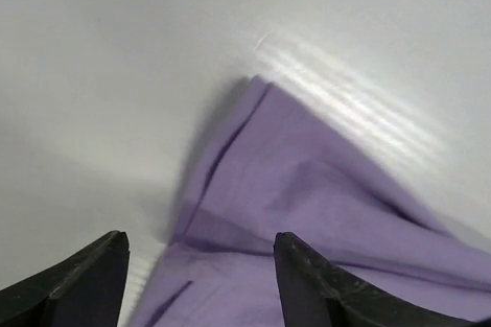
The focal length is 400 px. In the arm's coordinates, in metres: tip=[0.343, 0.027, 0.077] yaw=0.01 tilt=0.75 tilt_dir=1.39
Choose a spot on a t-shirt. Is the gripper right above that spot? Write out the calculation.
T-shirt: pixel (318, 210)
Going straight down, the gripper lands at: (177, 207)
Gap right in the image ≈ 0.074 m
Gap up in the image ≈ -0.004 m
Image right, in the arm's axes = (cos(yaw), sin(yaw)) = (cos(0.01), sin(0.01)) = (1.000, 0.010)
Image up, in the arm's axes = (-sin(yaw), cos(yaw)) = (-0.010, 1.000)
Move = gap right · image right + gap up · image up = 0.074 · (1.000, 0.010) + (-0.004) · (-0.010, 1.000) = (0.074, -0.003) m
Target = tip + move = (0.343, 0.027) + (0.074, -0.003) = (0.417, 0.024) m
Distance to move = √(0.074² + (-0.003)²) = 0.074 m
Lined up (within 0.02 m)? 0.074 ≥ 0.02, so no
